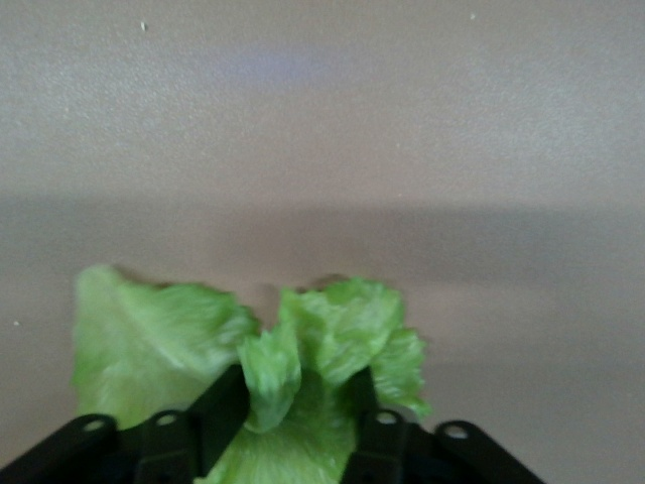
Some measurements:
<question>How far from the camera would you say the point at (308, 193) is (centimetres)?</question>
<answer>Looks like 14.4 centimetres.</answer>
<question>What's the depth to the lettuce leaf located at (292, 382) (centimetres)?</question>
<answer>The depth is 13.7 centimetres.</answer>
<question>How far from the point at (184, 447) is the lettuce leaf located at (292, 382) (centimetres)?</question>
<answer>4.5 centimetres</answer>
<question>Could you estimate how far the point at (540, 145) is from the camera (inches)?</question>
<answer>The point at (540, 145) sits about 5.7 inches away.</answer>
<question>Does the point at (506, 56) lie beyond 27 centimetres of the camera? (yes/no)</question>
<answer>no</answer>
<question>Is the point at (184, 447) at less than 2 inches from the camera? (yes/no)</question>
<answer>no</answer>
